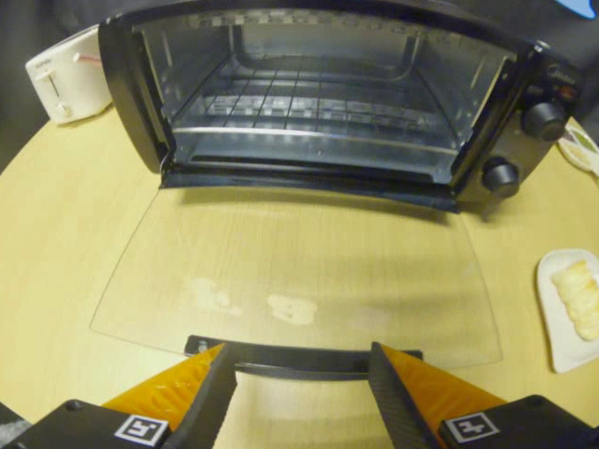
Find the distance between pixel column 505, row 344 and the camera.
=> roughly 0.202 m
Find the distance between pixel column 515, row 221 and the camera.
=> roughly 0.285 m
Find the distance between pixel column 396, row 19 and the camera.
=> roughly 0.126 m
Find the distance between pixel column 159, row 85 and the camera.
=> roughly 0.194 m
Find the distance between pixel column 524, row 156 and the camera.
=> roughly 0.191 m
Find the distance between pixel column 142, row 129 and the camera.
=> roughly 0.207 m
